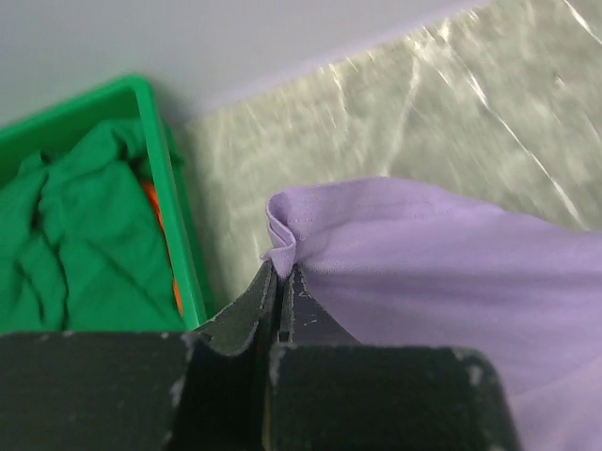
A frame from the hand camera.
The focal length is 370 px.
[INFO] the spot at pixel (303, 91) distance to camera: 0.328 m
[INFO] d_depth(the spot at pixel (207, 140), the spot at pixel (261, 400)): 0.273 m
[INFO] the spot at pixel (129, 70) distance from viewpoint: 0.289 m
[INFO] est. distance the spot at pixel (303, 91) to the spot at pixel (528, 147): 0.190 m
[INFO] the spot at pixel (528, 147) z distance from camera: 0.284 m
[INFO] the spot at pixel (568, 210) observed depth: 0.269 m
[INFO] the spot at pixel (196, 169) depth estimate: 0.329 m
